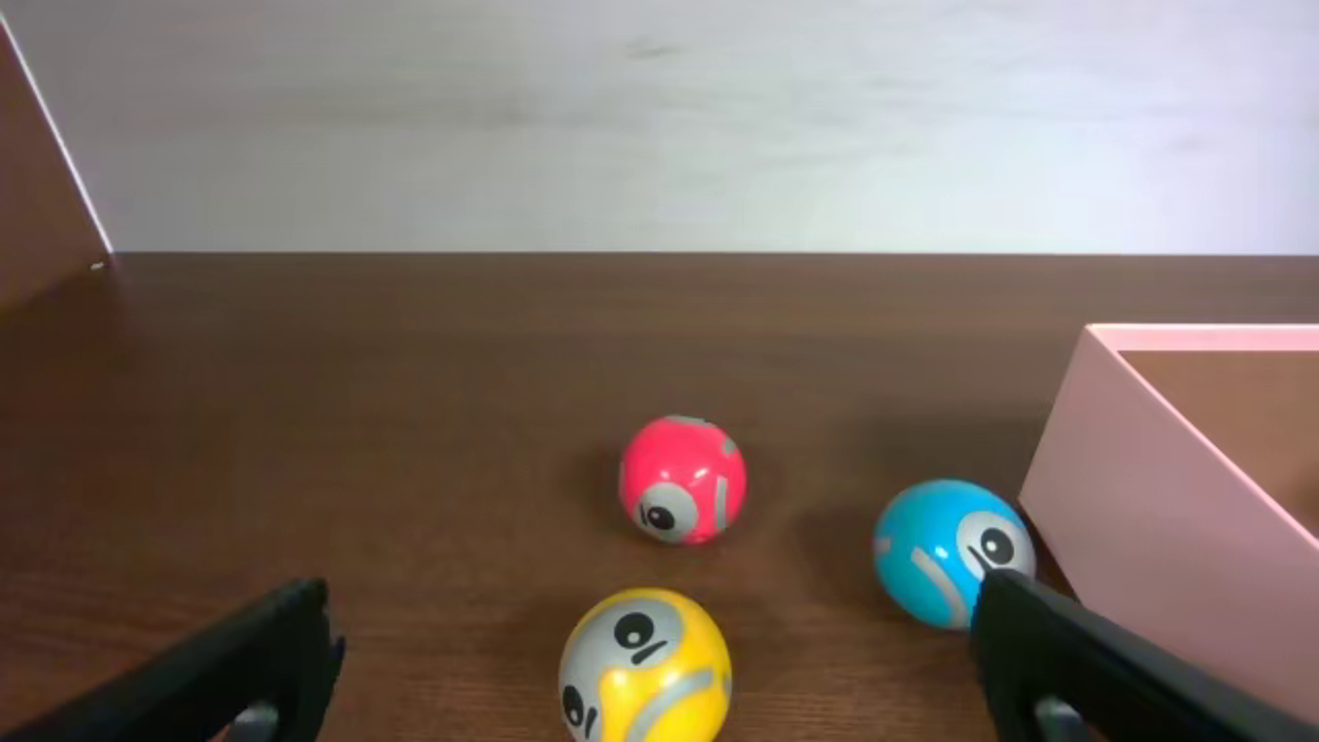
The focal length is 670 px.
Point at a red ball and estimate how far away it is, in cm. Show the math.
Position in the image: (685, 470)
Edge pixels: (683, 417), (683, 543)
Size in the image = 543 - 417 = 126 px
Physical size ≈ 5.6 cm
Distance = focal length × physical size / size in the image = 670 × 5.6 / 126 = 29.8 cm
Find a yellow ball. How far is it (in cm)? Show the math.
Position in the image: (648, 666)
Edge pixels: (561, 665), (730, 665)
Size in the image = 730 - 561 = 169 px
Physical size ≈ 5.4 cm
Distance = focal length × physical size / size in the image = 670 × 5.4 / 169 = 21.4 cm
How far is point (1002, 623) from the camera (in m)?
0.088
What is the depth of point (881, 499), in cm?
34.3
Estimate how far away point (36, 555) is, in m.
0.317
